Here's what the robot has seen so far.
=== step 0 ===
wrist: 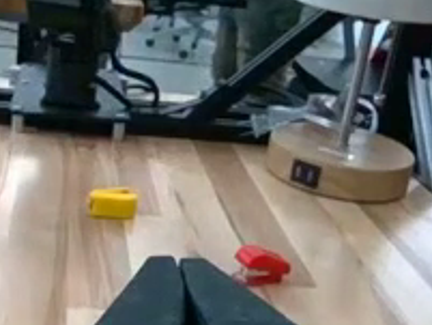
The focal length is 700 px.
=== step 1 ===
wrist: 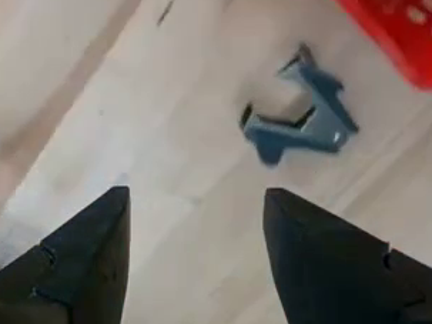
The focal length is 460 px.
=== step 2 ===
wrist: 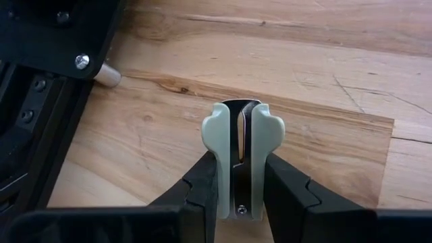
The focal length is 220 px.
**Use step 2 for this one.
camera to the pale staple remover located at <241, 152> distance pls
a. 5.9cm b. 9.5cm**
b. 9.5cm

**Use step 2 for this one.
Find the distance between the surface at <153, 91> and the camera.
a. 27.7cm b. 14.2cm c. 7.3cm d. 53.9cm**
b. 14.2cm

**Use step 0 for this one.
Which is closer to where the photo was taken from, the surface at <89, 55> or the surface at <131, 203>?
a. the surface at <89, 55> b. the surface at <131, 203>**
b. the surface at <131, 203>

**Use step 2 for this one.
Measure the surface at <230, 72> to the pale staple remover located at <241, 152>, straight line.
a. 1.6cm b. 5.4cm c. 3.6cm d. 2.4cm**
b. 5.4cm

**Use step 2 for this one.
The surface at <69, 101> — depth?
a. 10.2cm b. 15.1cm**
b. 15.1cm

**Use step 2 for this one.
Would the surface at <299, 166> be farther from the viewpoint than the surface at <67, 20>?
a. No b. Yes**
a. No

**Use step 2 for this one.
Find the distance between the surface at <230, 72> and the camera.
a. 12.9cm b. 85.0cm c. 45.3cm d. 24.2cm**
a. 12.9cm

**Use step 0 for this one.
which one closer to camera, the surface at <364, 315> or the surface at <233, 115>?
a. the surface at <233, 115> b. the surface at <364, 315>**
b. the surface at <364, 315>

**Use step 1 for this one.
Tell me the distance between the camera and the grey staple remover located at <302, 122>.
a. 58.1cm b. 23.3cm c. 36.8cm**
b. 23.3cm

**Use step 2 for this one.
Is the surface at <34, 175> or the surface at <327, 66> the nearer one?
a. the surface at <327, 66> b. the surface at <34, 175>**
a. the surface at <327, 66>

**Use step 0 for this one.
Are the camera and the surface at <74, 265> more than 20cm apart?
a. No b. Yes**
b. Yes

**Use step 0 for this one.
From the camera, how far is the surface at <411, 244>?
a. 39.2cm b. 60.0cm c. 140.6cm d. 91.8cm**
b. 60.0cm

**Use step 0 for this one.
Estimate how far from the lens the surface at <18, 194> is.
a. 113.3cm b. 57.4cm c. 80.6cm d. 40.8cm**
b. 57.4cm

